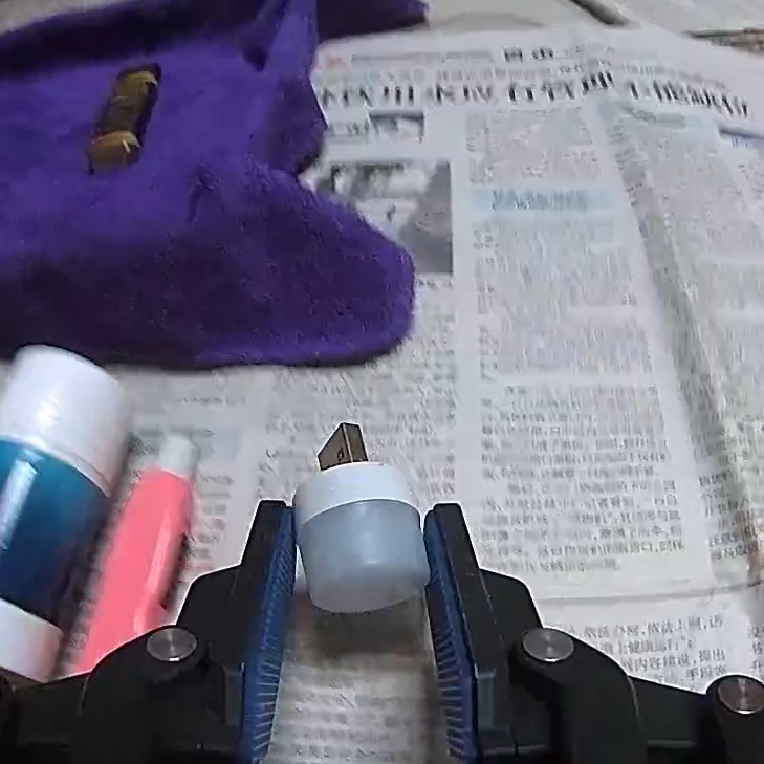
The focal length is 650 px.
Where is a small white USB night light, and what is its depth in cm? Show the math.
Location: (357, 536)
Endpoints: (294, 529), (416, 506)
Span in the image = √((416 - 294)² + (529 - 506)²) = 124 px
True span ≈ 2.2 cm
Distance from the camera = focal length × true span / span in the image = 650 × 2.2 / 124 = 11.5 cm
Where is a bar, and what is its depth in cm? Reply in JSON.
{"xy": [124, 118], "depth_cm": 25.0}
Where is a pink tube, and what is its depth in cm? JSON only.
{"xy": [143, 551], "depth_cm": 13.6}
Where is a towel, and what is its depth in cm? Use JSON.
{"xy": [53, 211], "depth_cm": 23.1}
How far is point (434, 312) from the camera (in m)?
0.184
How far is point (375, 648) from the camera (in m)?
0.129
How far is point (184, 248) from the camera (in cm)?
16.1
